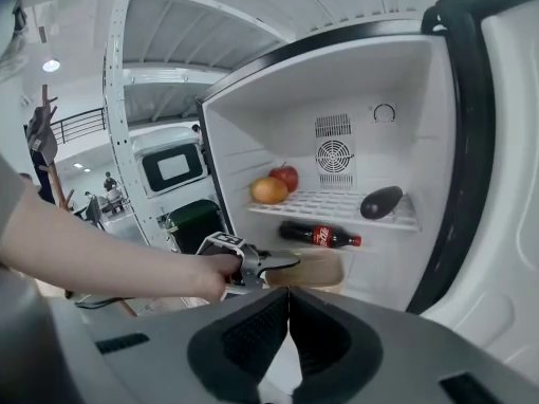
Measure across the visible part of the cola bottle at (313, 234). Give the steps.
Physical size: about 24.5 cm
Edge pixels: (279, 231), (361, 239)
Apparent size = sqrt((361 - 279)^2 + (239 - 231)^2) = 82 px
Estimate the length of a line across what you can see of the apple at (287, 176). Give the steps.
Physical size: about 6.8 cm
Edge pixels: (276, 168), (297, 184)
Apparent size = sqrt((297 - 276)^2 + (184 - 168)^2) = 26 px
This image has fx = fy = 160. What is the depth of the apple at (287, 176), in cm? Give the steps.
Depth = focal length * physical size / apparent size = 160 * 6.8 / 26 = 41.8 cm
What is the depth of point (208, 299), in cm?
20.1
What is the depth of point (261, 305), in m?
0.079
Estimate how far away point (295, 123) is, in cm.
38.6
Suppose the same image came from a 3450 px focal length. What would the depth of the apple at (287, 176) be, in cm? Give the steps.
Depth = focal length * physical size / apparent size = 3450 * 6.8 / 26 = 902.3 cm
